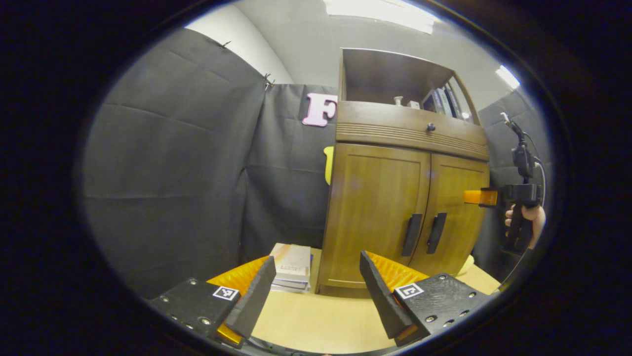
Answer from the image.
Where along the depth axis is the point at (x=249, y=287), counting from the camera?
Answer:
7.1 centimetres
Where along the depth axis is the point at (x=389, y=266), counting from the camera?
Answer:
9.3 centimetres
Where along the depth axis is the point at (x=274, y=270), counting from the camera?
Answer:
11.9 centimetres
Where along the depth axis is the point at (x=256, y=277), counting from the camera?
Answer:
8.6 centimetres
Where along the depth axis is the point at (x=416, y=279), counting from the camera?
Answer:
6.8 centimetres
